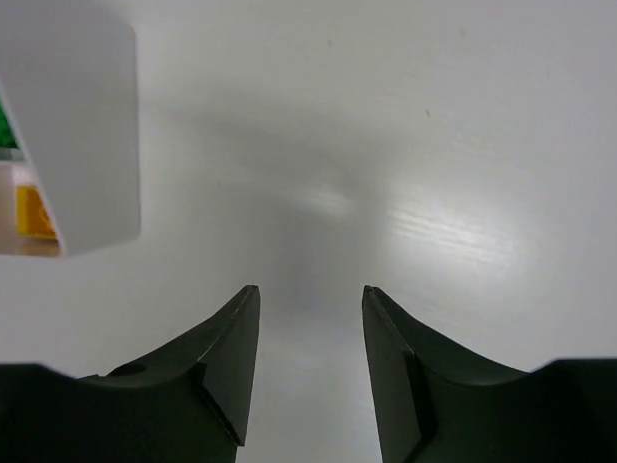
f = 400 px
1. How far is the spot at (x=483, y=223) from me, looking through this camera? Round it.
It's about 10 inches away.
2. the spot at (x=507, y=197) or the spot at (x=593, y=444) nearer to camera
The spot at (x=593, y=444) sits closer.
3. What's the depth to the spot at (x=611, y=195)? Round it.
It's about 9 inches away.
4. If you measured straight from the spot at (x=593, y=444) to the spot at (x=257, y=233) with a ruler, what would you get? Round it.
About 9 inches apart.
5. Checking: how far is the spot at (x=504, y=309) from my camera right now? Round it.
10 inches, roughly.
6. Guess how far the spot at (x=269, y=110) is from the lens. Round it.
It's about 10 inches away.
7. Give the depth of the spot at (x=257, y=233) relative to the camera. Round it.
About 10 inches from the camera.
